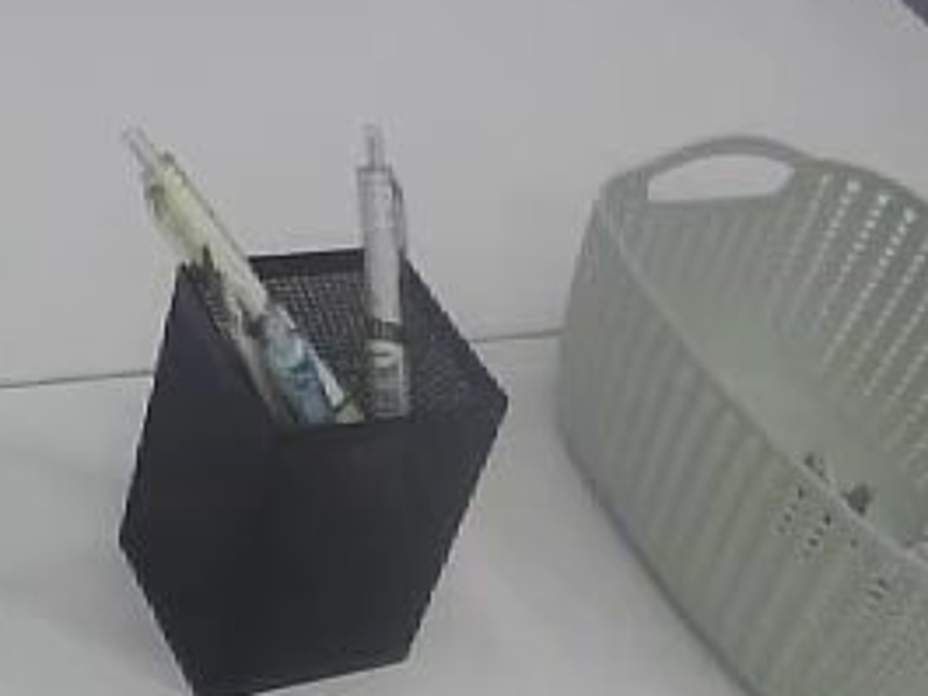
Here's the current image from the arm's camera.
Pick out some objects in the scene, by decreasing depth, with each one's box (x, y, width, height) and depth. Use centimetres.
- white pen: [357, 126, 53, 294]; 48.8 cm
- white pen: [126, 129, 235, 294]; 43.2 cm

